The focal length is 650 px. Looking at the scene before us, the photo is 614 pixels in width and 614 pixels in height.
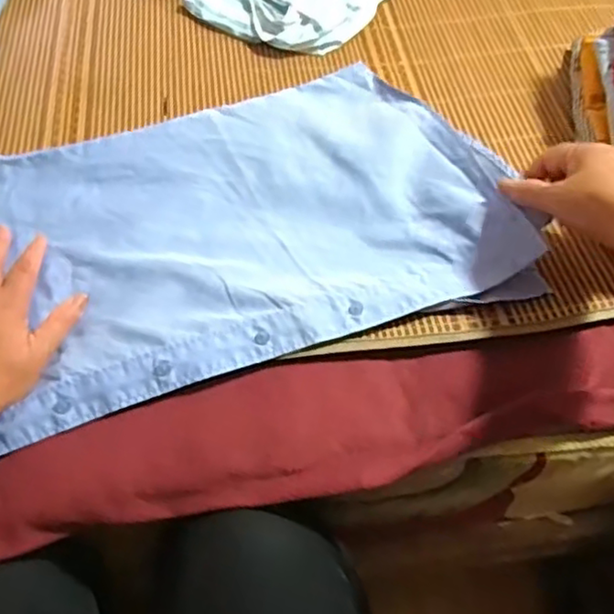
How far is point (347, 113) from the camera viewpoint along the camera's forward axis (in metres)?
0.628

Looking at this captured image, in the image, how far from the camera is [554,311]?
54.3 centimetres

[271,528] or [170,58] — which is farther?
[170,58]

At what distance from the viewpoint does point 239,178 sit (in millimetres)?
598

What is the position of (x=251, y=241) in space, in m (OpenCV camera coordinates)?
(-0.052, -0.059, 0.574)

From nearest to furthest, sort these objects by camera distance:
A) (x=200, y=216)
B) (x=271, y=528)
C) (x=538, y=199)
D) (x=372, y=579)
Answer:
(x=271, y=528)
(x=538, y=199)
(x=200, y=216)
(x=372, y=579)

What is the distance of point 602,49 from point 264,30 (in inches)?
13.59

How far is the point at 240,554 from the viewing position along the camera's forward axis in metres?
0.461

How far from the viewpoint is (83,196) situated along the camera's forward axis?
576 mm

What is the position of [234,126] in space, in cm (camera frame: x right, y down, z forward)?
(-7.2, -17.4, 61.5)

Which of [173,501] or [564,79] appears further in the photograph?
[564,79]

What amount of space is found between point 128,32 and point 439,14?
37.0cm

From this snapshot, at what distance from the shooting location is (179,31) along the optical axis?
2.362 feet

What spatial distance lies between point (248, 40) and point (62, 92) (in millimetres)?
212

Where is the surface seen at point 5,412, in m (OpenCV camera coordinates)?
(-0.226, 0.078, 0.475)

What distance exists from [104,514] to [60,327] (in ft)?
0.483

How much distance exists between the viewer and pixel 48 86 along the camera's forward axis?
66.8cm

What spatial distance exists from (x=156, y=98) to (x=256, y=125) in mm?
128

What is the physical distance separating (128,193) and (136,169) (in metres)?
0.027

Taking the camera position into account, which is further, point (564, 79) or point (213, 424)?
point (564, 79)

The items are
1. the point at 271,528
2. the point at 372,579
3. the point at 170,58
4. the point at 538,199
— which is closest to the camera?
the point at 271,528

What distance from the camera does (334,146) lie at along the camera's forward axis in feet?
2.003

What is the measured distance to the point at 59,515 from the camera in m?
0.467
